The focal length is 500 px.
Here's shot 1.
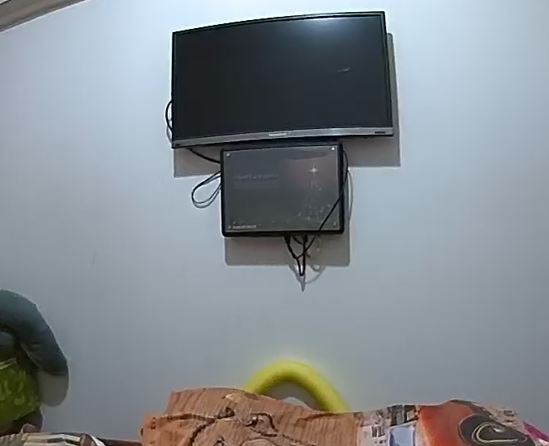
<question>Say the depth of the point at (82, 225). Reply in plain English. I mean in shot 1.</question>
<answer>Depth: 1.83 metres.</answer>
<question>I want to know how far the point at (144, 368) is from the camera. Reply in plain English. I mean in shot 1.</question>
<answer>About 1.76 metres.</answer>
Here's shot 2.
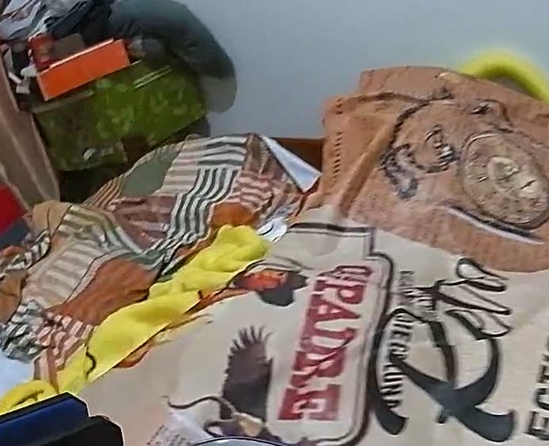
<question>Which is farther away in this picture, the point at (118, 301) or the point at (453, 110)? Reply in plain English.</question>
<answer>The point at (118, 301) sits farther back.</answer>
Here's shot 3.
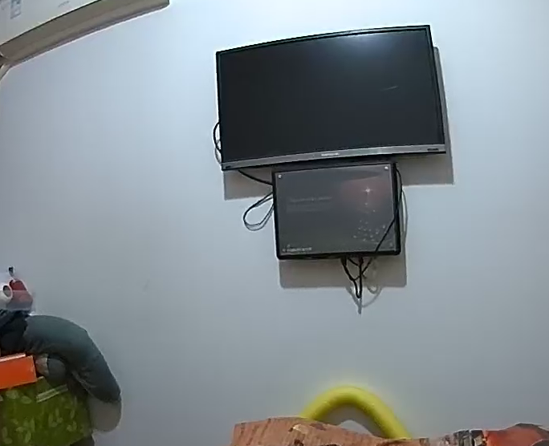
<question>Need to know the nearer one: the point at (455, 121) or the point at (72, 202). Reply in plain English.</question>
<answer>Closer: the point at (455, 121)</answer>
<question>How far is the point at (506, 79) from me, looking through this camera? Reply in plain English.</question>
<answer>1.51 metres or so.</answer>
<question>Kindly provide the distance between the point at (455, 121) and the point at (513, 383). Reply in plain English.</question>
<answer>Estimated: 0.89 metres.</answer>
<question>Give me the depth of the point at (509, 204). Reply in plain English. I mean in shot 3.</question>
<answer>Roughly 1.49 metres.</answer>
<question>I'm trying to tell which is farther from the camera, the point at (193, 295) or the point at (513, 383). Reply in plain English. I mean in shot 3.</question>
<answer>The point at (193, 295), I'd say.</answer>
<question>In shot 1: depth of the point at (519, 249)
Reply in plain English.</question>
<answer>It's 1.52 metres away.</answer>
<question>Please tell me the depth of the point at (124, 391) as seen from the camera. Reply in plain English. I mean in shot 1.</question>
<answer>Estimated at 1.77 metres.</answer>
